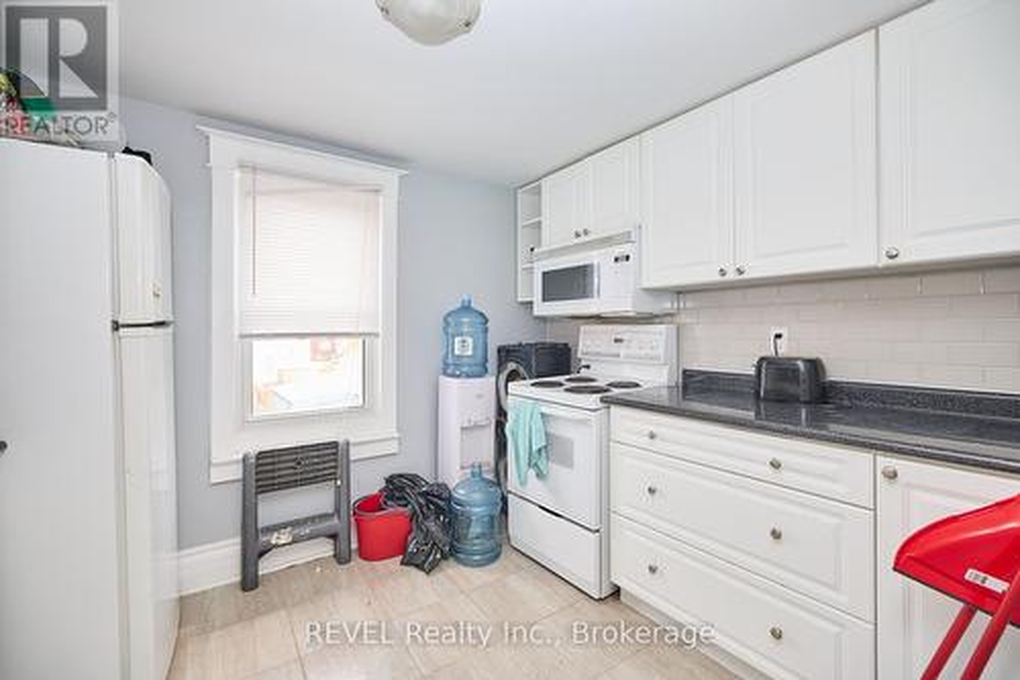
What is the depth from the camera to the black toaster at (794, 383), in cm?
183.0
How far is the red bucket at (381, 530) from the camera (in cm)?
236.5
